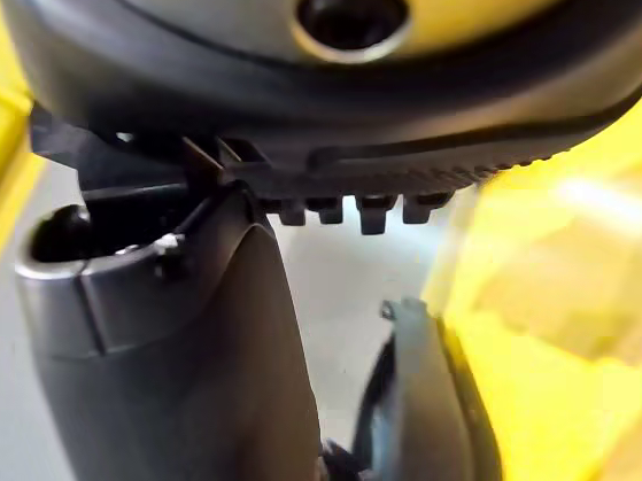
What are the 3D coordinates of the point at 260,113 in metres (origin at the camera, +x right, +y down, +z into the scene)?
(-0.009, -0.019, 0.053)

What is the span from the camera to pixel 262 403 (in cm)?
6.3

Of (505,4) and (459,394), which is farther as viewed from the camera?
(459,394)

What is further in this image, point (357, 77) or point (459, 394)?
point (459, 394)

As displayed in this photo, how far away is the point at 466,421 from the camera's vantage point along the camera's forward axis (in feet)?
0.418

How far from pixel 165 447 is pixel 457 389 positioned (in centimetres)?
13.0

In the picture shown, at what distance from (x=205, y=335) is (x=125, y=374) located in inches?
0.45

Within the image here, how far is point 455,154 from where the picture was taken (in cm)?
6.7

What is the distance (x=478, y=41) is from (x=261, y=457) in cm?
7.6

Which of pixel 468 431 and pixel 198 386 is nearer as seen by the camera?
pixel 198 386

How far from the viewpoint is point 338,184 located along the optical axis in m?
0.081

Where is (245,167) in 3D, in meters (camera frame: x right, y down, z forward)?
(-0.016, -0.015, 0.073)

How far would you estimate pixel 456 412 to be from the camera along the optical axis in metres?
0.128

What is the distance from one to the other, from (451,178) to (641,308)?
0.063 meters

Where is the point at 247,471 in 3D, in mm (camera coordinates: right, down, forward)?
(-13, 42, 61)

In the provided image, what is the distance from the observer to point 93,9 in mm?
44

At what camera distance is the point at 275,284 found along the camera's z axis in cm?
6.8

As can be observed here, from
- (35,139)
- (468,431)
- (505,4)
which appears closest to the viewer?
(505,4)

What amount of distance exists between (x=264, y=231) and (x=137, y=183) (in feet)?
0.077

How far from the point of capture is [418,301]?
0.193m

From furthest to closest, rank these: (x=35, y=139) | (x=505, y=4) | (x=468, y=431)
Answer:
1. (x=468, y=431)
2. (x=35, y=139)
3. (x=505, y=4)

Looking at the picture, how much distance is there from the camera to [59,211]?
0.195 ft

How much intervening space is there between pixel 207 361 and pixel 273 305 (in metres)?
0.018
